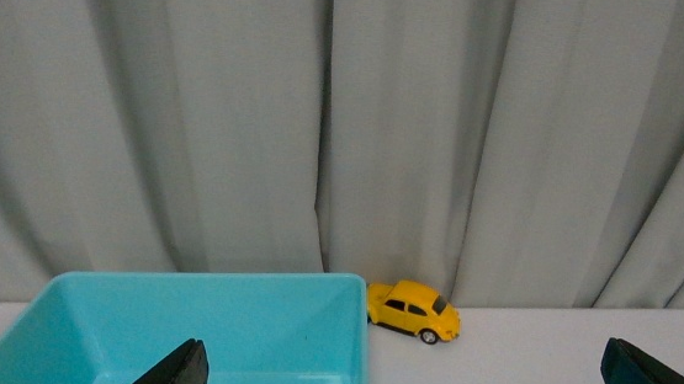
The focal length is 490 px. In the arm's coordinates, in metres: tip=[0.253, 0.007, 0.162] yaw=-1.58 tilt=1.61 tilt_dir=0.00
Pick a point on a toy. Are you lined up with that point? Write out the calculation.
Toy: at (414, 313)
Where the gripper would land, going straight down: below the image
Error right in the image: about 0.051 m
Error up in the image: about 0.292 m
Image right, in the arm's axes = (cos(yaw), sin(yaw)) = (cos(-1.58), sin(-1.58)) = (-0.009, -1.000)
Image up, in the arm's axes = (-sin(yaw), cos(yaw)) = (1.000, -0.009)
Move = error right * image right + error up * image up = 0.051 * (-0.009, -1.000) + 0.292 * (1.000, -0.009) = (0.292, -0.054) m
New position = tip + move = (0.253, 0.007) + (0.292, -0.054) = (0.545, -0.047) m
Distance to move = sqrt(0.292^2 + (-0.054)^2) = 0.297 m
Lined up (within 0.02 m)? 0.297 >= 0.02, so no
